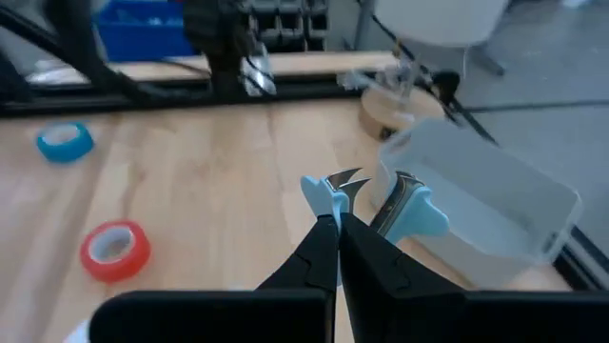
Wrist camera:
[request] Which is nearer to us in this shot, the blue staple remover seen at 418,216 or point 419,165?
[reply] The blue staple remover seen at 418,216
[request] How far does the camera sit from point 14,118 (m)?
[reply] 0.479m
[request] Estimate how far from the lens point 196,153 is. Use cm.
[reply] 45.1cm
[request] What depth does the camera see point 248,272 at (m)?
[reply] 0.328m
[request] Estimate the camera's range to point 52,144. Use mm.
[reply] 408mm
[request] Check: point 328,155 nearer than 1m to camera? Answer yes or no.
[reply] Yes
